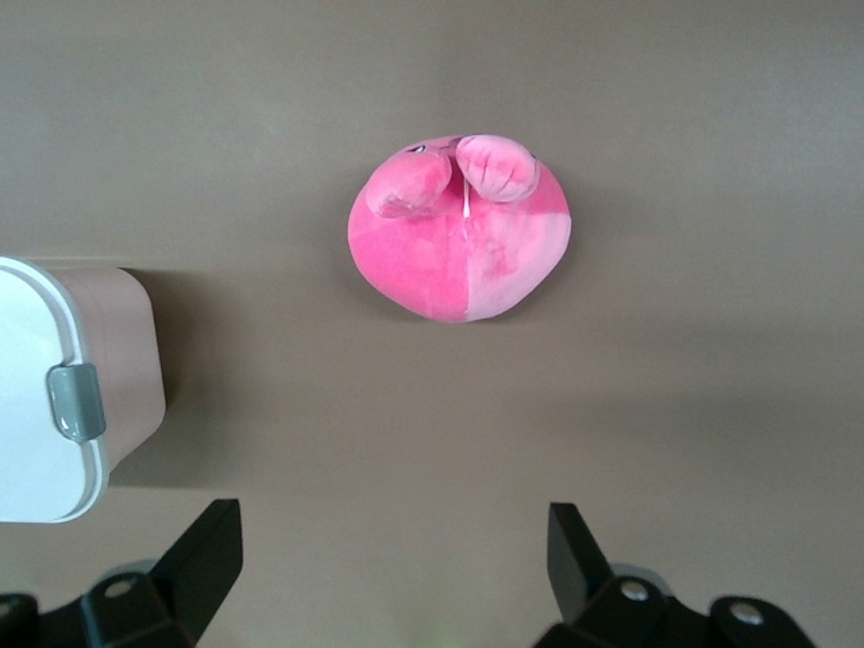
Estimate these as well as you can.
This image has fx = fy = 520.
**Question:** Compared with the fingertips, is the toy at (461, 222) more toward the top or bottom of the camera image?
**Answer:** top

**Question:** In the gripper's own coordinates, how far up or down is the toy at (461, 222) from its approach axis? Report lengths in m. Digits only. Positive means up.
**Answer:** 0.109

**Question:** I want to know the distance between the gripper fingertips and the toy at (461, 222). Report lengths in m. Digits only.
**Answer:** 0.254

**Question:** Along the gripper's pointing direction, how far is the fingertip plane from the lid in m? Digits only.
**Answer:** 0.261

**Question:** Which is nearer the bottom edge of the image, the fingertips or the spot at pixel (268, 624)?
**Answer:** the spot at pixel (268, 624)

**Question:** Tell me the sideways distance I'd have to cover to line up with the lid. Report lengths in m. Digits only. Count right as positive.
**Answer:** -0.302

